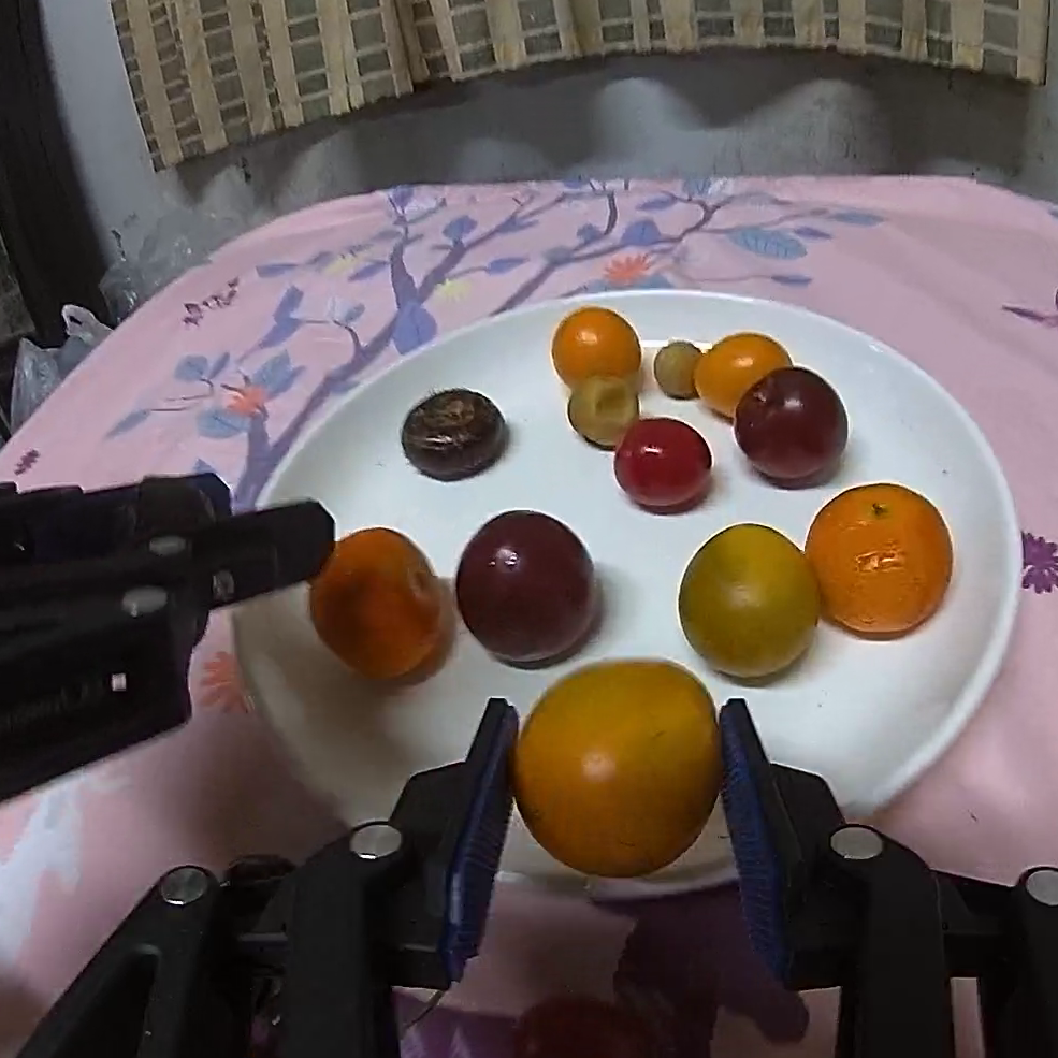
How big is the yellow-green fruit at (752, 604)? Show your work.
Physical span ≈ 4.0 cm
Edges: (700, 549), (802, 658)
Span in pixels = √((802 − 700)² + (658 − 549)²) = 149 px
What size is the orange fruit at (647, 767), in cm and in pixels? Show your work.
Physical span ≈ 3.4 cm
Edges: (513, 773), (720, 765)
Span in pixels = √((720 − 513)² + (773 − 765)²) = 207 px
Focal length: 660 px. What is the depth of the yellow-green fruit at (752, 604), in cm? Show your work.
Distance = focal length × physical span / span in pixels = 660 × 4.0 / 149 = 17.7 cm
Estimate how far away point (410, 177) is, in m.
0.91
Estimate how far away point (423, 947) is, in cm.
6.4
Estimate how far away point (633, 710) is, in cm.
10.2
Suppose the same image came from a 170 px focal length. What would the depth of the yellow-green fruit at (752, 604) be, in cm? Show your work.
Distance = focal length × physical span / span in pixels = 170 × 4.0 / 149 = 4.6 cm
